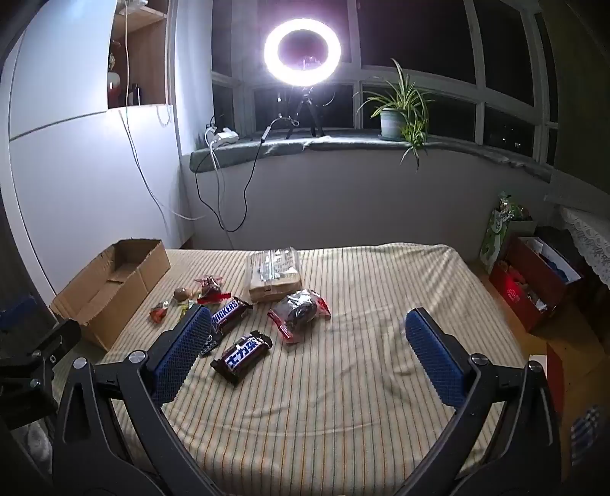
[request] Taking point 299,399 as the closer one, how much farther is point 216,268? Roughly is fine. Spell it out.
[reply] twenty-three centimetres
[request] Taking point 148,304 as the closer one, how much farther is point 463,77? Roughly is fine. Spell it out.
[reply] sixty-eight centimetres
[request] Taking point 196,118 as the closer one, how much farther is point 357,126? Roughly is fine. Spell it out.
[reply] fifty centimetres
[request] distance from camera to point 492,230? Roughly is fine. Spell it out.
[reply] seventy centimetres
